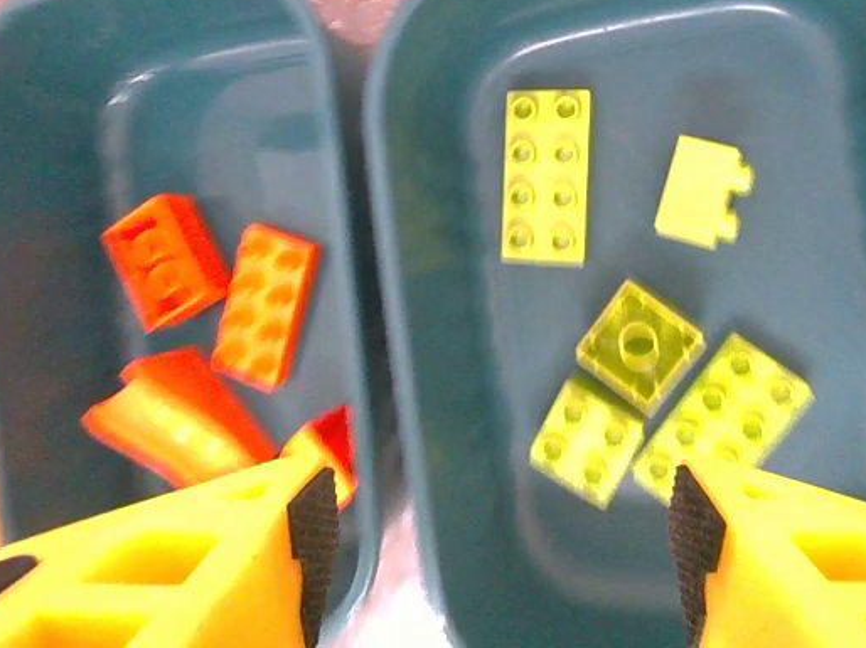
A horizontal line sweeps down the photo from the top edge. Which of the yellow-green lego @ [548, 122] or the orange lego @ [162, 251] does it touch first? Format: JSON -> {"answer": "the yellow-green lego"}
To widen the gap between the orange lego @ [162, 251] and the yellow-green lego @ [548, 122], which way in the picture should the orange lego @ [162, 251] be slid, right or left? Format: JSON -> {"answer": "left"}
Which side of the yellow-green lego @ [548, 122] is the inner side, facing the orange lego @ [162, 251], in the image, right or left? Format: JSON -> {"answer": "left"}
